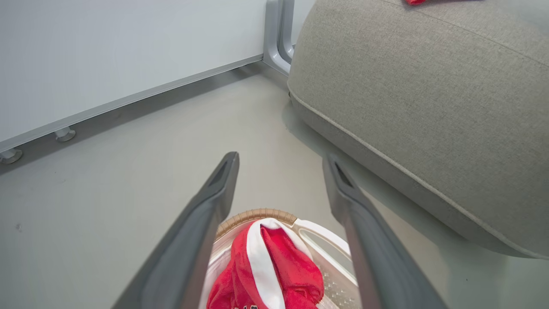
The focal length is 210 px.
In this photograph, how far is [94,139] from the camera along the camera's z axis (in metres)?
0.46

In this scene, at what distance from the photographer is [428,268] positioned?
370mm

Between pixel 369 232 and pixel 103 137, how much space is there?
58.3 centimetres

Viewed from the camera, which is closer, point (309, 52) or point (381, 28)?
point (381, 28)

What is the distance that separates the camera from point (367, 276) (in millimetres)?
62

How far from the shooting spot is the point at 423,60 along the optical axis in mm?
275

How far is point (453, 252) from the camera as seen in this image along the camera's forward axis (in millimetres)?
393

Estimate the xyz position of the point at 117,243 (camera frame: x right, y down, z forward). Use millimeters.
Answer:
(-255, 157, 331)

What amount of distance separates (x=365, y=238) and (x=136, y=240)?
394 millimetres

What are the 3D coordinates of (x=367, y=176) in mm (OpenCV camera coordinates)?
(218, 67, 489)

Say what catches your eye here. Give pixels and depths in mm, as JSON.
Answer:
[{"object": "wall rail", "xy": [128, 101], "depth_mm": 460}]

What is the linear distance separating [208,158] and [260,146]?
0.12 meters

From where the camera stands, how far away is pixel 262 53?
66.3 centimetres

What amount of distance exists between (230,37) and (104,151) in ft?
1.33

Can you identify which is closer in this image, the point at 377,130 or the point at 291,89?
the point at 377,130

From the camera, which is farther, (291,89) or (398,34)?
(291,89)

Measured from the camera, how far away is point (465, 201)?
0.32 m

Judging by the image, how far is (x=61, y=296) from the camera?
0.27m
